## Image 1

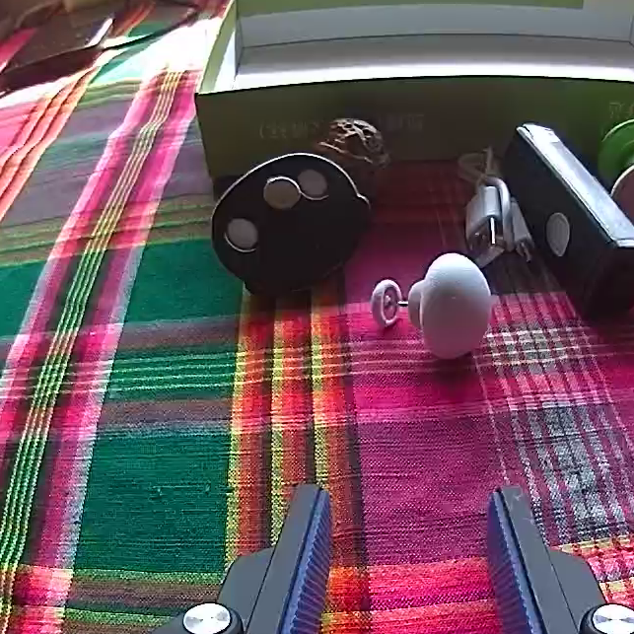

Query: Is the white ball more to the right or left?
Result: right
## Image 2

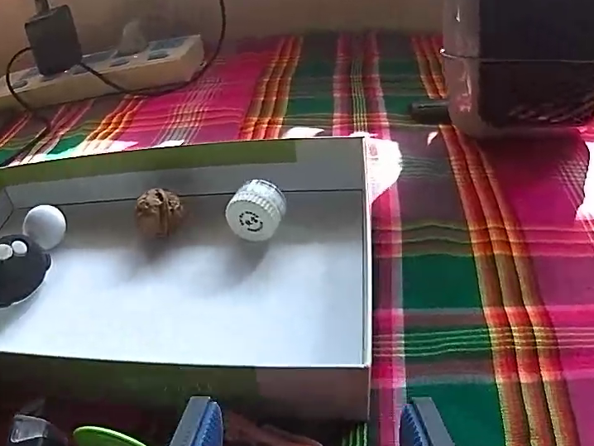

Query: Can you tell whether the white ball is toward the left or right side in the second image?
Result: left
